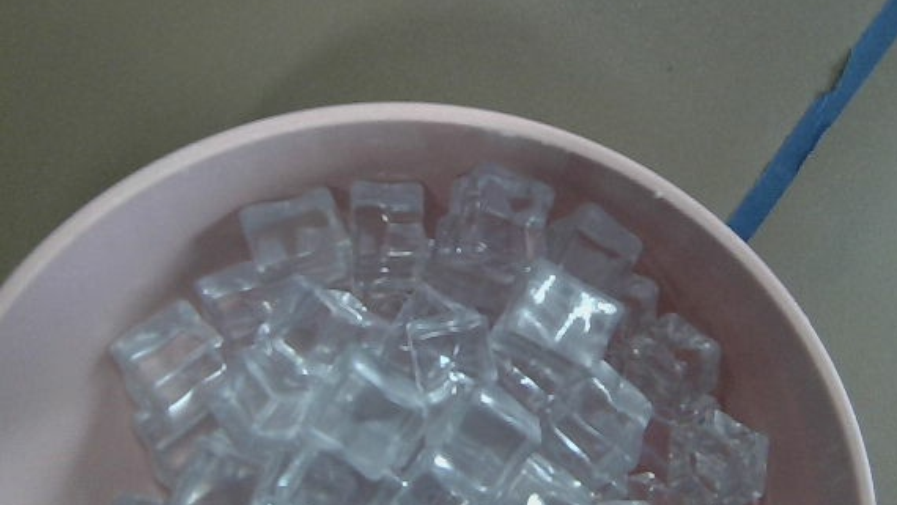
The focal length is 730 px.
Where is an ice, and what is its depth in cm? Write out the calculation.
Location: (295, 235)
Endpoints: (253, 255), (346, 231)
Apparent size = √((346 − 253)² + (255 − 231)²) = 96 px
Actual size ≈ 2.5 cm
Depth = focal length × actual size / apparent size = 730 × 2.5 / 96 = 19.0 cm
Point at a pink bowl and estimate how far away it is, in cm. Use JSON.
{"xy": [131, 252], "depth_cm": 16.5}
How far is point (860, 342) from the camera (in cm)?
25.3
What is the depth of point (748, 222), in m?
0.247
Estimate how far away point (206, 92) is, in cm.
23.5
